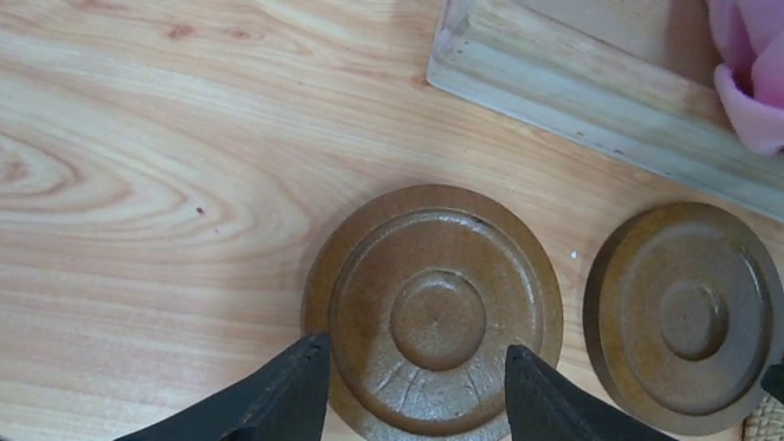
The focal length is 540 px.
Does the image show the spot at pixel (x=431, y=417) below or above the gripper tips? below
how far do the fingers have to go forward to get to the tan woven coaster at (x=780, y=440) 36 millimeters
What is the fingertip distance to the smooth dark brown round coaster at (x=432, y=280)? 75 millimeters
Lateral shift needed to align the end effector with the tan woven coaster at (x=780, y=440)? 183 millimeters right
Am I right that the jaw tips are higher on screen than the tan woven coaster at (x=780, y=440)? yes
